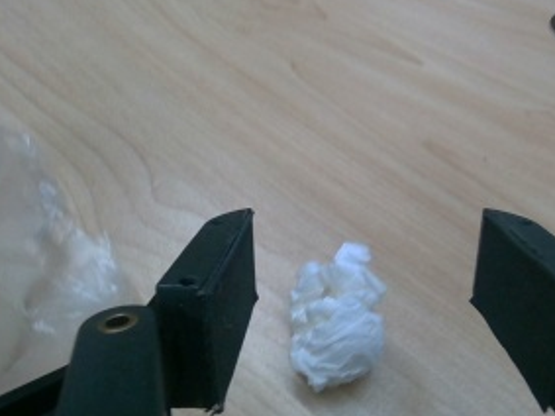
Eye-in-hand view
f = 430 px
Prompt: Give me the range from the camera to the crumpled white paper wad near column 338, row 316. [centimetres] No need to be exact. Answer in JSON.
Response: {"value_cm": 13}

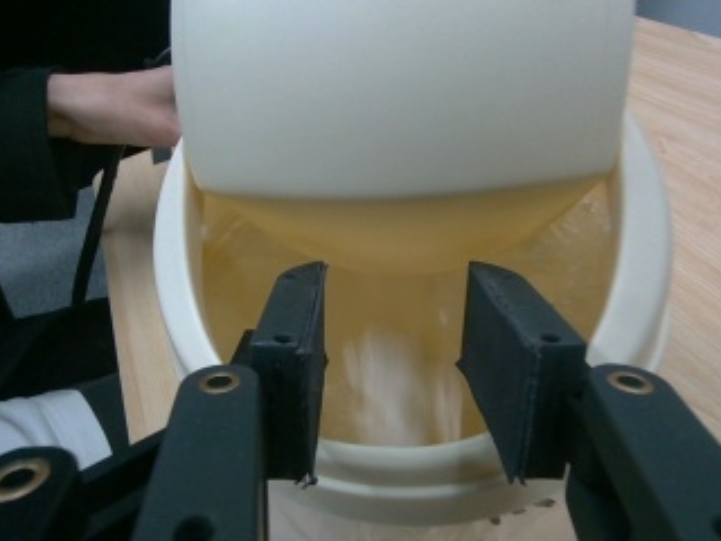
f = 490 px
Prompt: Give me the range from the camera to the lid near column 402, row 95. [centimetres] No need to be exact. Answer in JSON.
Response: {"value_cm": 9}

